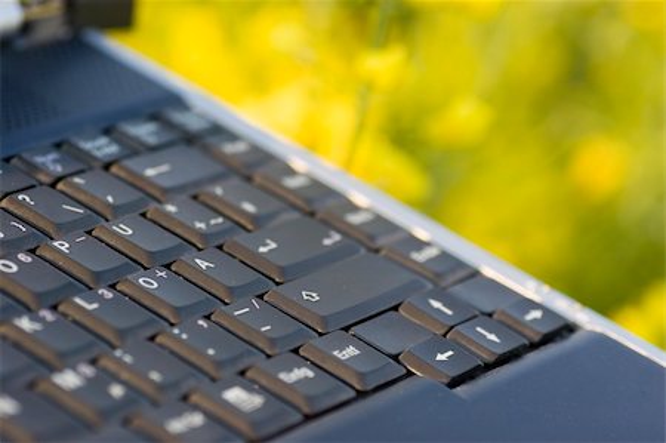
For this image, determine the depth of the black key at (x=347, y=292).
Answer: 65.4cm
Could you estimate how far the arrow key at (x=441, y=360) is from the camera?
Answer: 63.5cm
How far back from the lens is pixel (x=540, y=359)?
Answer: 65.0cm
Estimate the distance that separates the arrow key at (x=441, y=360) and the black key at (x=347, y=292).
Answer: 3.4cm
Distance from pixel (x=271, y=220) to pixel (x=125, y=208)?
Answer: 4.2cm
Determine the distance from pixel (x=540, y=359) to pixel (x=188, y=156).
Answer: 11.9cm
